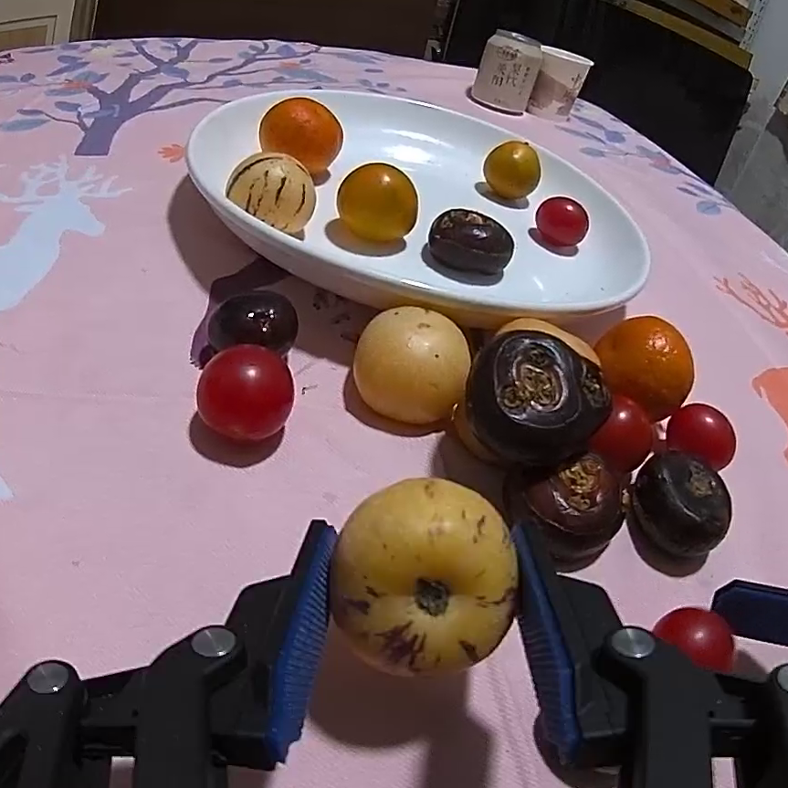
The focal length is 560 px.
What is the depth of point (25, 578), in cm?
11.7
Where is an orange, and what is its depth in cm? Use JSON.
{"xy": [646, 366], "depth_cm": 20.5}
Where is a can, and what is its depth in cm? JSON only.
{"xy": [508, 69], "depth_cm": 53.4}
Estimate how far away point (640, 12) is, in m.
1.24
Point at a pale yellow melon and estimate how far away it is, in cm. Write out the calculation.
Pixel: (412, 366)
Endpoints: (400, 424), (422, 307)
Size in the image = √((422 − 400)² + (424 − 307)²) = 119 px
Actual size ≈ 4.1 cm
Depth = focal length × actual size ÷ size in the image = 560 × 4.1 ÷ 119 = 19.3 cm
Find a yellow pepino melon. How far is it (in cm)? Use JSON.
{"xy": [425, 576], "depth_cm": 9.8}
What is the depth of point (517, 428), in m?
0.16
